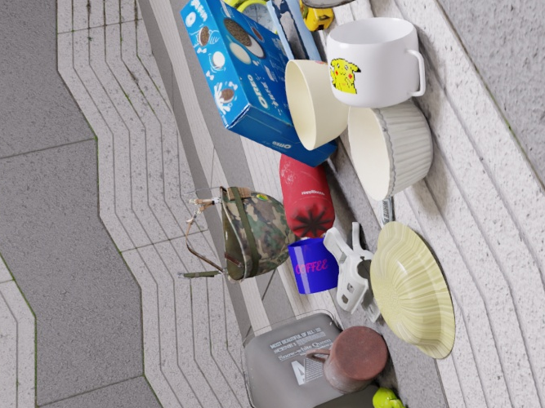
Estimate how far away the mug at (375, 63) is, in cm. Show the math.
Edge pixels: (326, 62), (424, 62)
True size ≈ 10.0 cm
Apparent size = 424 − 326 = 98 px
Focal length ≈ 750 px
Distance = focal length × true size ÷ apparent size = 750 × 10.0 ÷ 98 = 76.5 cm
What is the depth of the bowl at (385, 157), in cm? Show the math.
Edge pixels: (384, 107), (384, 200)
True size ≈ 10.2 cm
Apparent size = 200 − 107 = 93 px
Distance = focal length × true size ÷ apparent size = 750 × 10.2 ÷ 93 = 82.3 cm
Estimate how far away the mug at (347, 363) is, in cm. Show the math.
Edge pixels: (326, 379), (381, 335)
True size ≈ 11.2 cm
Apparent size = √((381 − 326)² + (379 − 335)²) = 70 px
Distance = focal length × true size ÷ apparent size = 750 × 11.2 ÷ 70 = 120.0 cm
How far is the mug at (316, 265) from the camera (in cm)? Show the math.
Edge pixels: (307, 238), (321, 292)
True size ≈ 9.7 cm
Apparent size = √((321 − 307)² + (292 − 238)²) = 56 px
Distance = focal length × true size ÷ apparent size = 750 × 9.7 ÷ 56 = 129.9 cm
